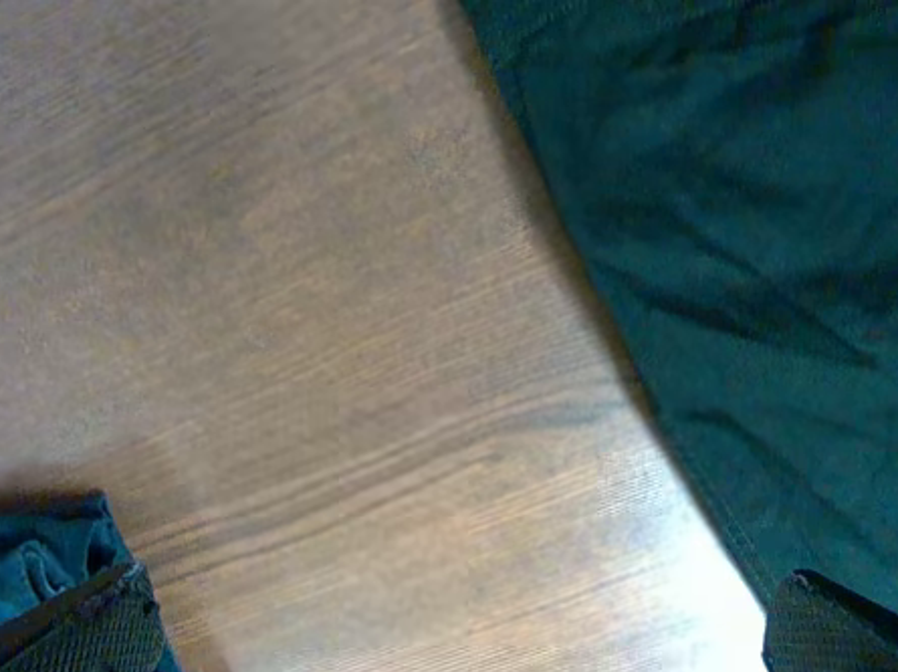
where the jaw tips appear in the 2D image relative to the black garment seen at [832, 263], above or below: Below.
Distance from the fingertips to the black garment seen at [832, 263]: 223 millimetres.
